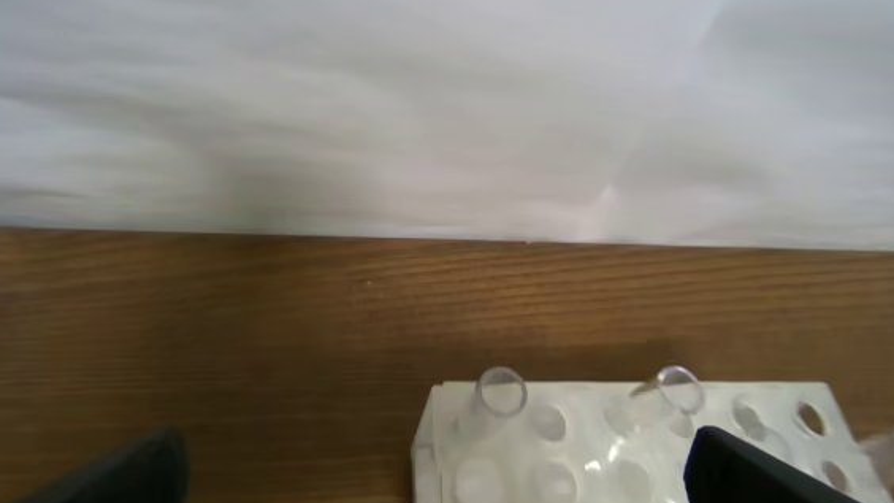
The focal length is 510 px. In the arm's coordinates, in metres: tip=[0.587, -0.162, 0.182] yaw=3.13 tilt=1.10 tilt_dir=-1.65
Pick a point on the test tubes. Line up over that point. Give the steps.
Test tubes: pixel (503, 397)
Going straight down, the gripper lands: below the image
Error right in the image: about 0.037 m
Error up in the image: about 0.052 m
Image right, in the arm's axes = (cos(yaw), sin(yaw)) = (cos(3.13), sin(3.13)) = (-1.000, 0.012)
Image up, in the arm's axes = (-sin(yaw), cos(yaw)) = (-0.012, -1.000)
Move = error right * image right + error up * image up = 0.037 * (-1.000, 0.012) + 0.052 * (-0.012, -1.000) = (-0.038, -0.052) m
Goal = tip + move = (0.587, -0.162) + (-0.038, -0.052) = (0.549, -0.214) m
Distance to move = sqrt((-0.038)^2 + (-0.052)^2) = 0.064 m
Already lined up (within 0.02 m)? 0.064 >= 0.02, so no
